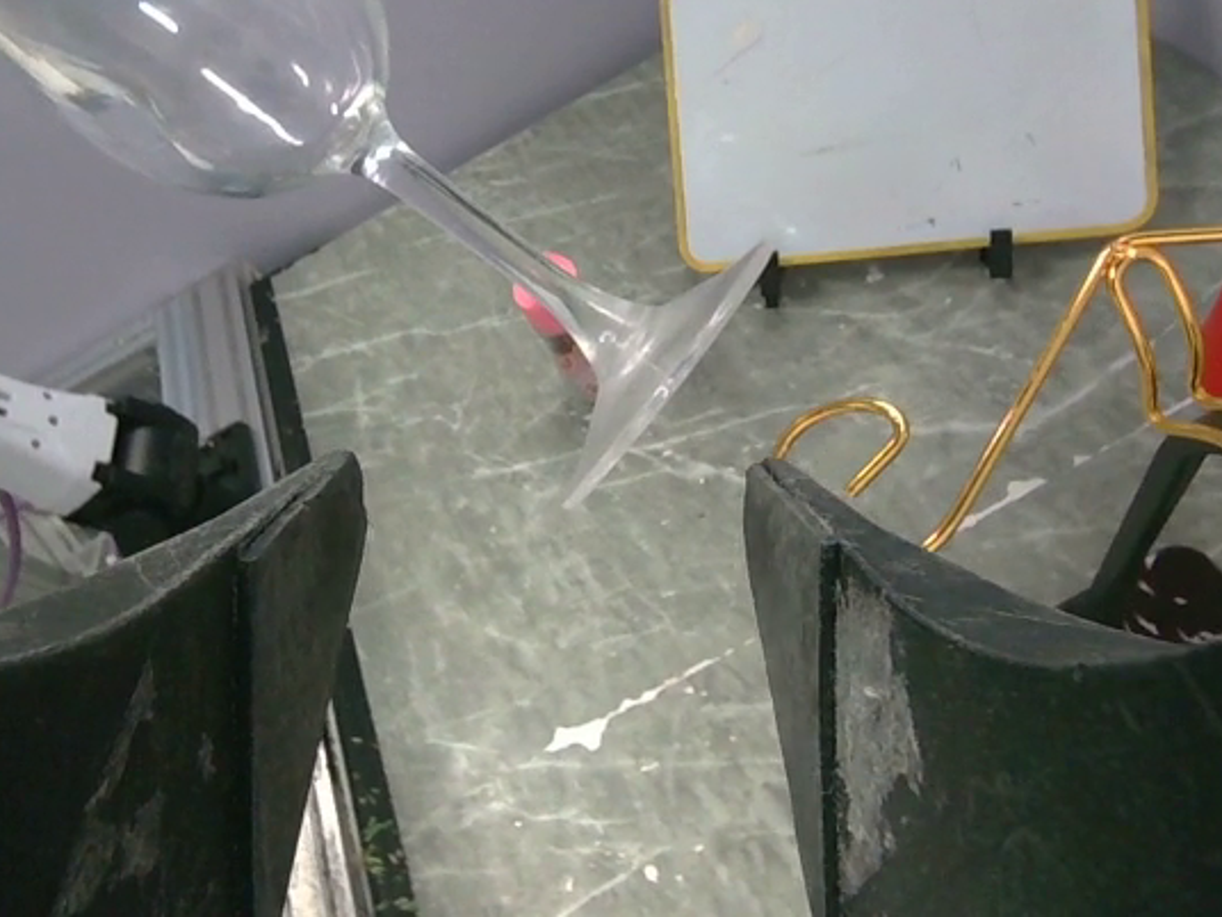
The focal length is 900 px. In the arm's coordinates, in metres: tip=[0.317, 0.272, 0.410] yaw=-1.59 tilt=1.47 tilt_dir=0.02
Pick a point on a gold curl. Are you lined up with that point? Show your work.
Gold curl: at (1131, 249)
Going straight down, the gripper lands at: (831, 793)
Offset right in the image ≈ 0.129 m
Offset up in the image ≈ 0.098 m
Image right, in the arm's axes = (cos(yaw), sin(yaw)) = (cos(-1.59), sin(-1.59)) = (-0.019, -1.000)
Image up, in the arm's axes = (-sin(yaw), cos(yaw)) = (1.000, -0.019)
Move = offset right × image right + offset up × image up = 0.129 × (-0.019, -1.000) + 0.098 × (1.000, -0.019) = (0.096, -0.131) m
Target = tip + move = (0.317, 0.272) + (0.096, -0.131) = (0.413, 0.141) m
Length of the move = √(0.096² + (-0.131)²) = 0.162 m
Lined up (within 0.02 m)? 0.162 ≥ 0.02, so no
